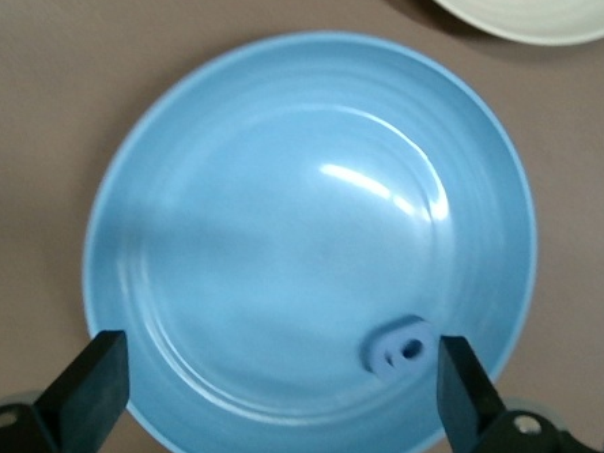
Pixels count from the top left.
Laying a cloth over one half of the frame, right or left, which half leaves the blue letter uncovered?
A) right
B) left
B)
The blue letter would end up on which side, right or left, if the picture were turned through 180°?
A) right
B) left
B)
